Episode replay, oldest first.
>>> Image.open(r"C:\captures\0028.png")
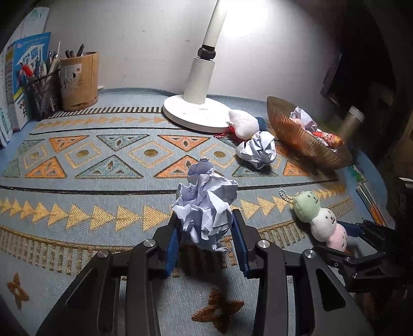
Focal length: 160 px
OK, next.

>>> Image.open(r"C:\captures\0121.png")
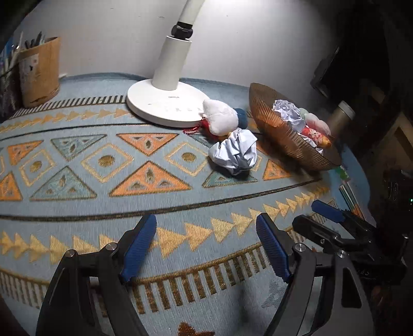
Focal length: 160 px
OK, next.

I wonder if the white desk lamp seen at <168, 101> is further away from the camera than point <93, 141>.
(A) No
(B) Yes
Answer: (B) Yes
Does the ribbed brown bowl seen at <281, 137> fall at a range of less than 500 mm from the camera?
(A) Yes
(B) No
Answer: (A) Yes
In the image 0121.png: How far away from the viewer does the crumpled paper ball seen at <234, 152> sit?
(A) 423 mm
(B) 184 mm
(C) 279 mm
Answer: (B) 184 mm
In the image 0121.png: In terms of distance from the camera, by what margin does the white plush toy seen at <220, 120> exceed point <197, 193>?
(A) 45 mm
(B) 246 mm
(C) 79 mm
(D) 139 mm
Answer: (A) 45 mm
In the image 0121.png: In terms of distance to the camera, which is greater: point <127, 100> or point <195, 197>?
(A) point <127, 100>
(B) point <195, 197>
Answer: (A) point <127, 100>
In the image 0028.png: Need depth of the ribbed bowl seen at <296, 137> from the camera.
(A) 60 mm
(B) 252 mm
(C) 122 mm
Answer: (B) 252 mm
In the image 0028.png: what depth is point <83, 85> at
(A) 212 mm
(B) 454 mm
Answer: (A) 212 mm
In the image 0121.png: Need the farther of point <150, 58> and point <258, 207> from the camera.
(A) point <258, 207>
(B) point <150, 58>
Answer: (B) point <150, 58>
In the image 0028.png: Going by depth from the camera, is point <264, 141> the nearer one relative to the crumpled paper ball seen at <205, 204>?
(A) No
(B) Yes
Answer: (A) No
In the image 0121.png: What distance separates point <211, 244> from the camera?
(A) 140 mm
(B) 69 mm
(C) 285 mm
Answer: (A) 140 mm
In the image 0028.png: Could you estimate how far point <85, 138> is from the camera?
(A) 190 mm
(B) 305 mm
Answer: (A) 190 mm
